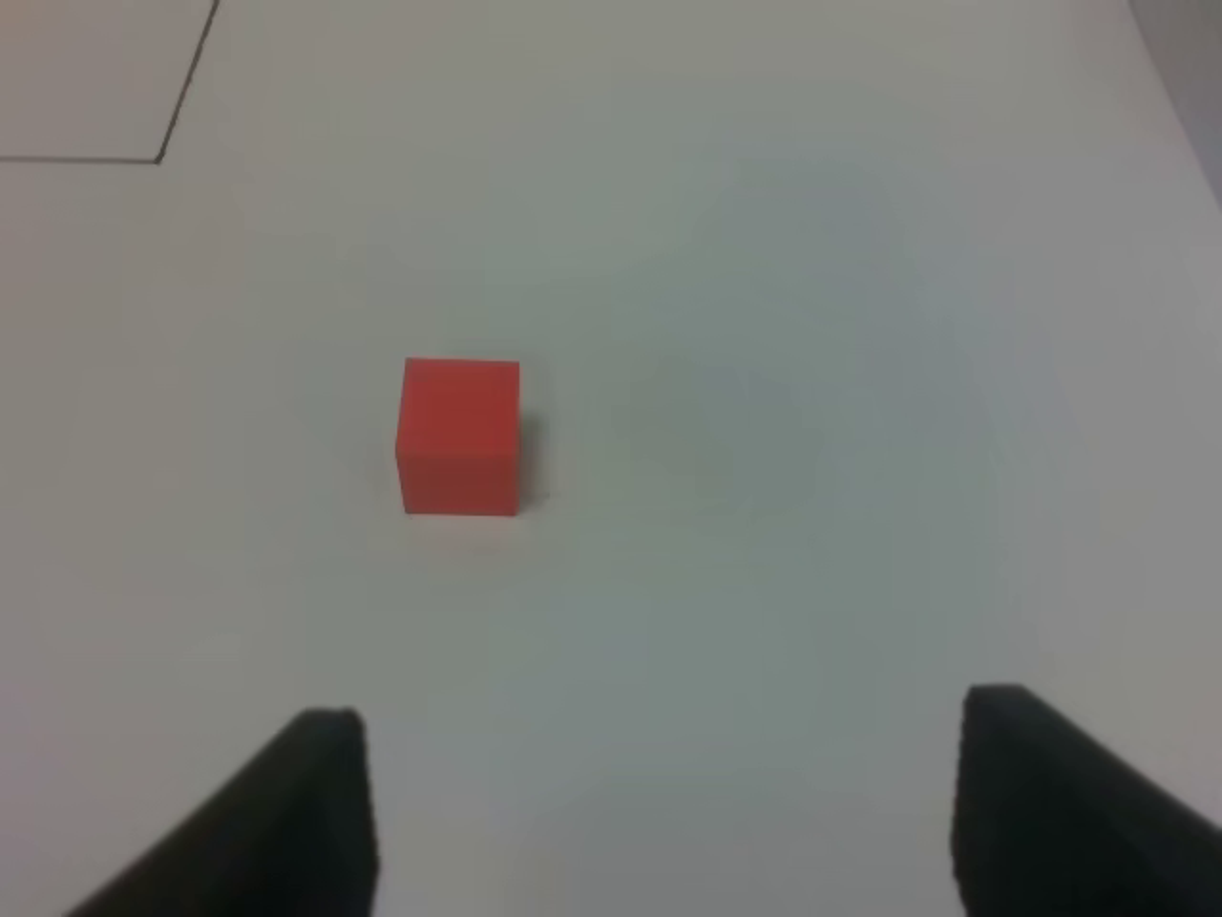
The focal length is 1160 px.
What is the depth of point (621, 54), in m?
0.594
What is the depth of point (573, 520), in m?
0.415
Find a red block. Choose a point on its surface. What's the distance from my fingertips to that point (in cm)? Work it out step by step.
Where the fingertips would meet: at (639, 749), depth ≈ 12.0 cm
Red block: at (455, 447), depth ≈ 38.4 cm
Ahead = object depth − fingertip depth = 38.4 − 12.0 = 26.4 cm
Right of the fingertips ≈ -5.5 cm
Down from the fingertips ≈ -3.4 cm
Straight-line distance = √(ahead² + right² + down²) = √(26.4² + (-5.5)² + (-3.4)²) = 27.2 cm
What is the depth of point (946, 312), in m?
0.494
